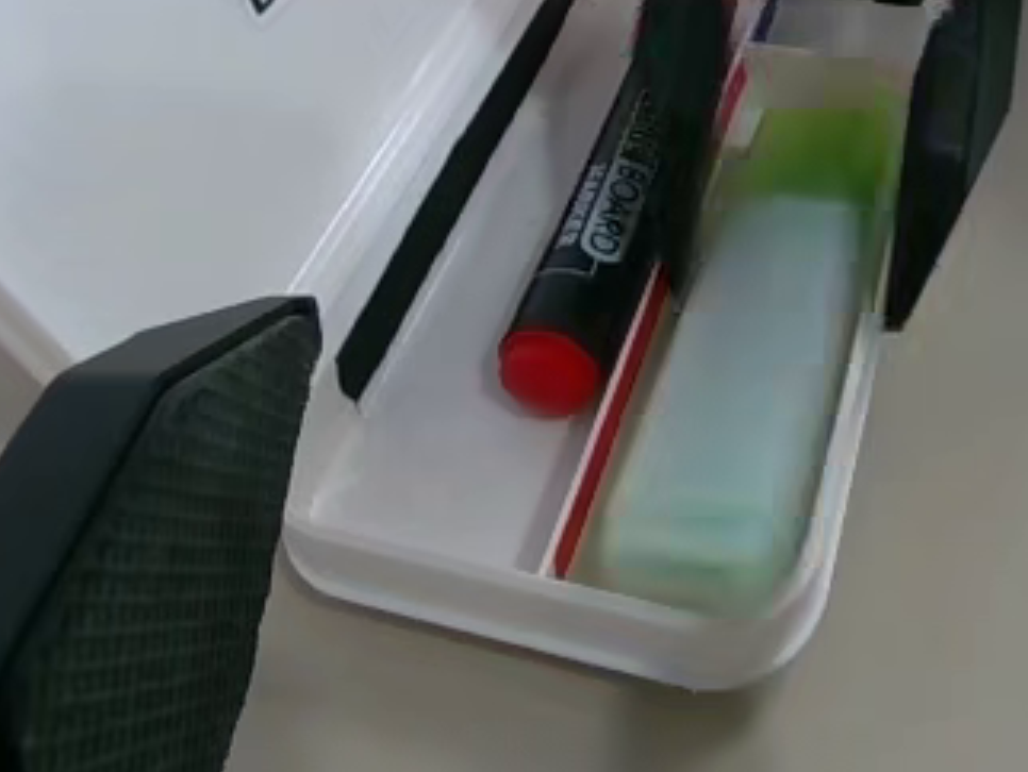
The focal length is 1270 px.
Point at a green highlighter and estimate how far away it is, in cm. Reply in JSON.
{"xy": [703, 524], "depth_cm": 18.7}
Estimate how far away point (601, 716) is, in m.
0.183
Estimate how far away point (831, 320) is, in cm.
21.1
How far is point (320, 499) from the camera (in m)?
0.214
